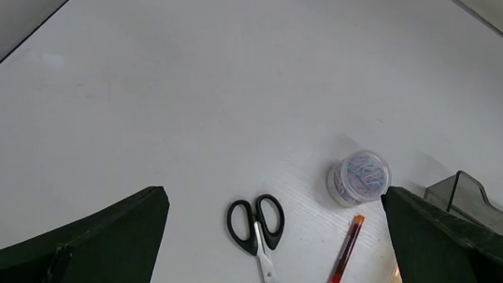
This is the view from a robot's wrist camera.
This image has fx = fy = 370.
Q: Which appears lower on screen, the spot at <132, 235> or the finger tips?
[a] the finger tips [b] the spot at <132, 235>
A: [b]
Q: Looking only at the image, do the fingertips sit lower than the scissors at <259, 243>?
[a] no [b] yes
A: [a]
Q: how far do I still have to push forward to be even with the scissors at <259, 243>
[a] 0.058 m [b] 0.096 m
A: [b]
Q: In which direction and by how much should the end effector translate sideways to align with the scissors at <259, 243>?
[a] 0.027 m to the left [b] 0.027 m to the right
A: [a]
